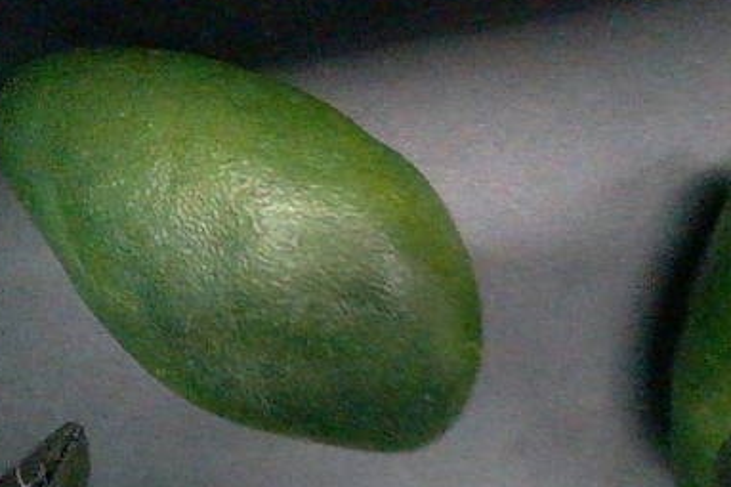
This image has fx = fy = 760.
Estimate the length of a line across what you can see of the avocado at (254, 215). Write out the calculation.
Real size ≈ 5.2 cm
Edge pixels: (151, 371), (327, 106)
Size in the image = √((327 − 151)² + (371 − 106)²) = 318 px
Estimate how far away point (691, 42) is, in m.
0.160
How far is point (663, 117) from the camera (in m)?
0.162
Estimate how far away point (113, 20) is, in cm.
16.5
